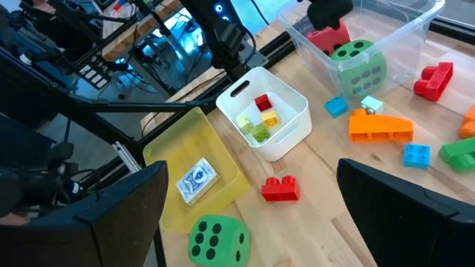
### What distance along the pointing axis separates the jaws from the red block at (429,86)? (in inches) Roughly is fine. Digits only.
12

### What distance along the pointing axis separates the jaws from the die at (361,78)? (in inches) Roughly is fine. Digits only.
13

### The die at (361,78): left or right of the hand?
right

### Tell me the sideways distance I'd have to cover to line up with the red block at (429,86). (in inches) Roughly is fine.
right by 12

